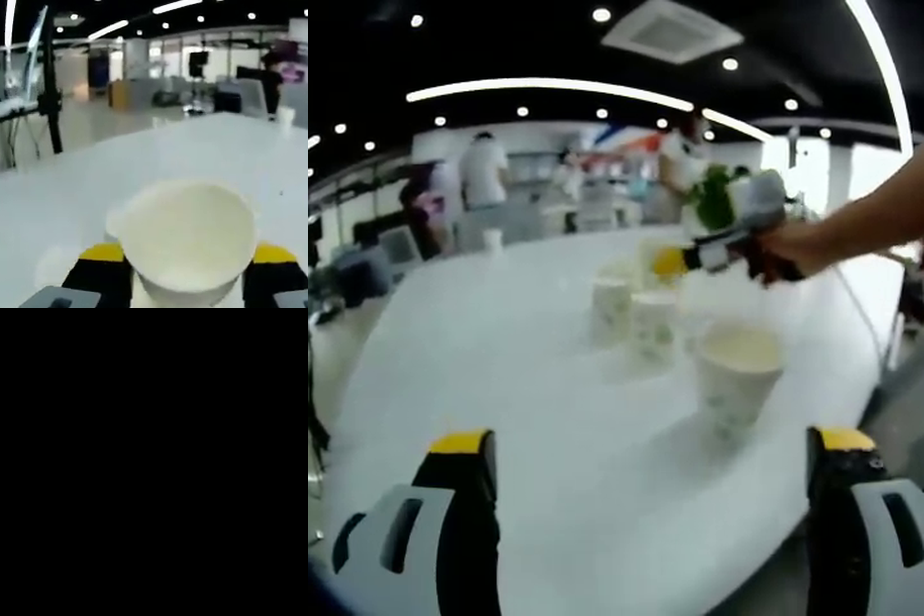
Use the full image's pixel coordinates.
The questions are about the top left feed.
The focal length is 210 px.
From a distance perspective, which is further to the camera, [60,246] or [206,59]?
[206,59]

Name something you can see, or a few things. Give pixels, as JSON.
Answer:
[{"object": "white paper cup", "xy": [189, 240]}]

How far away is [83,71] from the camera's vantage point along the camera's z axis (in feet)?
18.624

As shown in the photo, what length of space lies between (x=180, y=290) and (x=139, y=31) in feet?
20.544

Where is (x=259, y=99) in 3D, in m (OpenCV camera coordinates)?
(1.042, -0.552, 1.911)

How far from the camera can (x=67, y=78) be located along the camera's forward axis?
5660mm

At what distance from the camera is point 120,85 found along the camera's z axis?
5.246 m

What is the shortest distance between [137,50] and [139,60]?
0.275 metres

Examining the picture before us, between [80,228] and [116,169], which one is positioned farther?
[116,169]

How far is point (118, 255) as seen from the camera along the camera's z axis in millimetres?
95

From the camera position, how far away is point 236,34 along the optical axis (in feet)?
15.633

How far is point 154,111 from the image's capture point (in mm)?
5261

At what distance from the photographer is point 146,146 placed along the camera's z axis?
1.954ft

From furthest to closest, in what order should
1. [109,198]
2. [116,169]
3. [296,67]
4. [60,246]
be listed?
[296,67]
[116,169]
[109,198]
[60,246]

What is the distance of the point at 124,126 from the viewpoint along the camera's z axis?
410.9 centimetres

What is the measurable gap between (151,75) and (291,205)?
578.1 cm

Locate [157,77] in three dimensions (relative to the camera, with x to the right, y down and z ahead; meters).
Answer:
(0.075, -2.112, 5.642)

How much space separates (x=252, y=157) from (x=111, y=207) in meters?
0.359
